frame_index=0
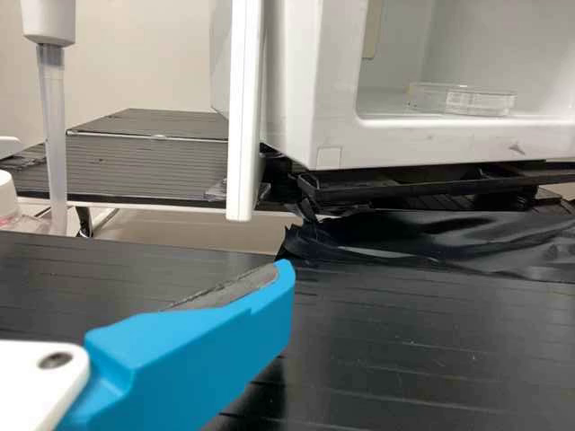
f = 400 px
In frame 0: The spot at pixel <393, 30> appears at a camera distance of 56.1 centimetres.
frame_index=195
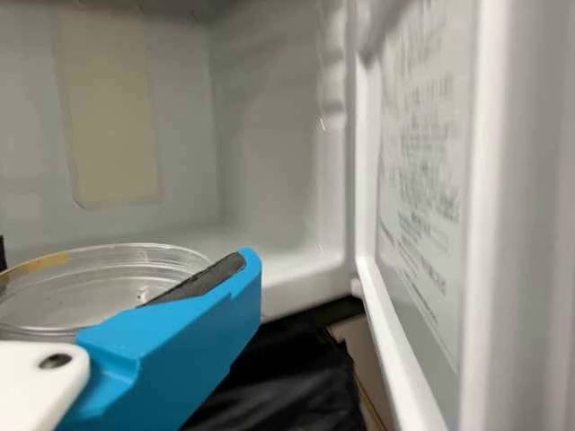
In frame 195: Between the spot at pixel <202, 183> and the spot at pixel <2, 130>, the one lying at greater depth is the spot at pixel <202, 183>.
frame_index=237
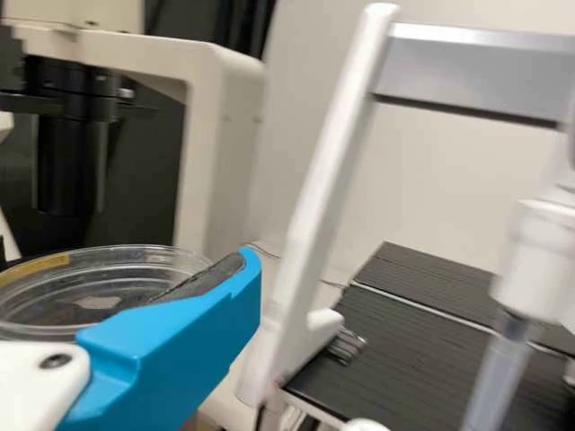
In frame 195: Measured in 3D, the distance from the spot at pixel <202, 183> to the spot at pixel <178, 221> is 6.0 centimetres.
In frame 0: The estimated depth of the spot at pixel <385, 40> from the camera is 56.5 centimetres.
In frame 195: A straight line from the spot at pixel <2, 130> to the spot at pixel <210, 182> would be 23.8 centimetres long.
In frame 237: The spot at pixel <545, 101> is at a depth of 22.3 centimetres.
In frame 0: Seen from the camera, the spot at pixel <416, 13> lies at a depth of 55.5 centimetres.
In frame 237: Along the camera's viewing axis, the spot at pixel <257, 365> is 28.4 centimetres out.
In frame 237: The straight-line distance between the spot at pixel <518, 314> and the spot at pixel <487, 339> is 25.5 centimetres.
